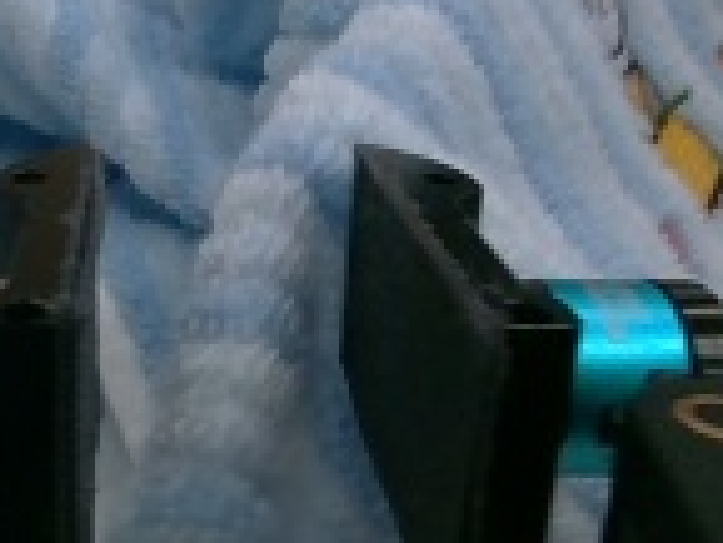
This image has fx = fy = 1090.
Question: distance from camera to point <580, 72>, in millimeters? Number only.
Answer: 168

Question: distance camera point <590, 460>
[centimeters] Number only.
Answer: 8.5

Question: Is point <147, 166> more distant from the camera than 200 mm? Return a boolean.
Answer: False

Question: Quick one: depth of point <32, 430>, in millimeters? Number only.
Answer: 73

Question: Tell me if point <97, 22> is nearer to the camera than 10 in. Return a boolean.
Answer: True

